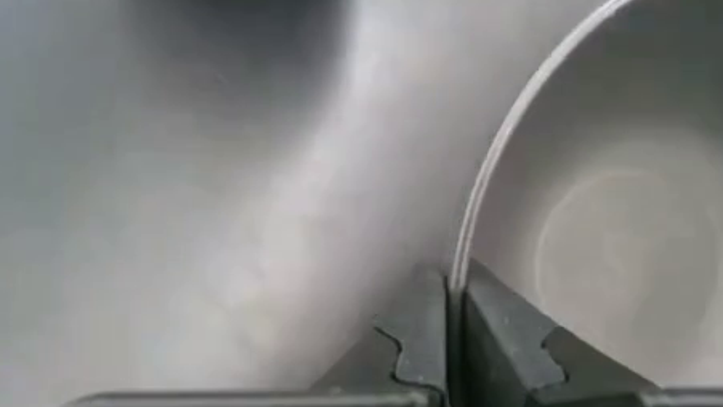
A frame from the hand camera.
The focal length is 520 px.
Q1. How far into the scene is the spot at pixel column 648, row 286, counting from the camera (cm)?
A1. 14.6 cm

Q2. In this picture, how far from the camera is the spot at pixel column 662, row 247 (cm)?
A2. 14.6 cm

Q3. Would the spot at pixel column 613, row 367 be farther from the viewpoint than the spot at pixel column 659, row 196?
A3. No

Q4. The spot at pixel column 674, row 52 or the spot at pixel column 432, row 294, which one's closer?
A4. The spot at pixel column 432, row 294

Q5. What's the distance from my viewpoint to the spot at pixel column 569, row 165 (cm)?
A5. 13.8 cm

